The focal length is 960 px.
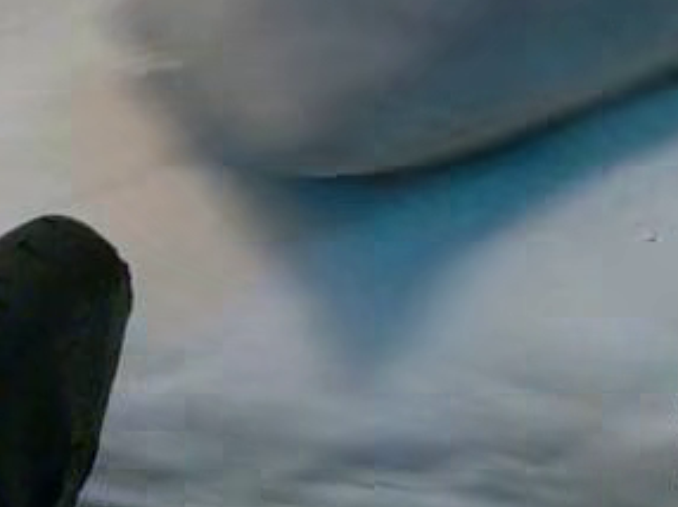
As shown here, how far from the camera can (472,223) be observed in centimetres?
45.5

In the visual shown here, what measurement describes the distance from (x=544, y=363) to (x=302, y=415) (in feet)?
0.341

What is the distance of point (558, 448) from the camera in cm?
39.2

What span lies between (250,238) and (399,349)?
0.098m

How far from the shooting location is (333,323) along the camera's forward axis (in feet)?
1.403

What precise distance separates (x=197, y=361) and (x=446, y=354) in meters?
0.109

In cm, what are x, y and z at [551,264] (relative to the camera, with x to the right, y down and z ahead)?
(9.6, 0.4, 43.2)

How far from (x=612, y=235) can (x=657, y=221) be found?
0.92 inches

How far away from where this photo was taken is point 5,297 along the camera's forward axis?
8.3 cm

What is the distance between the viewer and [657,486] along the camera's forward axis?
38.3 cm

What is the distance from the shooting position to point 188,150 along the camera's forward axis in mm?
527

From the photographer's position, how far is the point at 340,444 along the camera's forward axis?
15.94 inches

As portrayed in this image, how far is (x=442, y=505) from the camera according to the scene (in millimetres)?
398

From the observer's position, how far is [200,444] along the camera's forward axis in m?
0.416

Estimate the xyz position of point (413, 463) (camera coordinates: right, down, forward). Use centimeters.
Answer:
(3.1, 8.6, 40.0)

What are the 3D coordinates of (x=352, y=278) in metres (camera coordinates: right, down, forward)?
(0.006, 0.011, 0.441)
